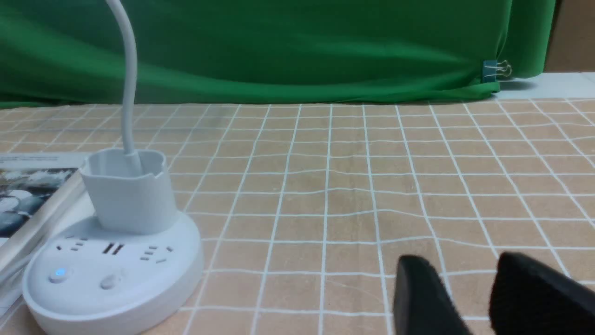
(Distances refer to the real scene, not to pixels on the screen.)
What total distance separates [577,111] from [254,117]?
461mm

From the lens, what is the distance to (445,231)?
392 millimetres

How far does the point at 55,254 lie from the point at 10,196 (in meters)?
0.115

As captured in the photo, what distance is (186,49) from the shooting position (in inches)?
25.90

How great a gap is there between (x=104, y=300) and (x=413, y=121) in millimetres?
452

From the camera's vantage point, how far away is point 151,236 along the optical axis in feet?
1.162

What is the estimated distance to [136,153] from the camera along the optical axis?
355mm

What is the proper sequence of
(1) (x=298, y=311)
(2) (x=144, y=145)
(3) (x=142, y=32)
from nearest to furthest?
(1) (x=298, y=311) → (2) (x=144, y=145) → (3) (x=142, y=32)

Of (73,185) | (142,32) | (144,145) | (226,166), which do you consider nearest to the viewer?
(73,185)

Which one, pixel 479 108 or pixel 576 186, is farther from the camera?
pixel 479 108

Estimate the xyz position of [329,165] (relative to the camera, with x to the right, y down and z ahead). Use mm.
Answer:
(28, -11, 504)

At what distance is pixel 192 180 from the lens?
0.490m

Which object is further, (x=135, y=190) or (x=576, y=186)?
(x=576, y=186)

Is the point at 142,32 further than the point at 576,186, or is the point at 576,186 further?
the point at 142,32

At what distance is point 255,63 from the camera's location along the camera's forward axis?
664 millimetres

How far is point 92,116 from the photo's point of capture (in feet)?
2.149

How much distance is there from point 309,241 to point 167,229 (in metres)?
0.126

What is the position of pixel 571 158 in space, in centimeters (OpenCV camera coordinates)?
(30.7, -1.9, 49.0)

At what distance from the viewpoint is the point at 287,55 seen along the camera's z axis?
65.4 cm

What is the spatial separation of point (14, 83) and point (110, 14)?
0.205 meters

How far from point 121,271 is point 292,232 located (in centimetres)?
15.2

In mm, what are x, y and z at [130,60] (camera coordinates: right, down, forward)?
(-131, -85, 315)

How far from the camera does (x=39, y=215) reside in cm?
38.4
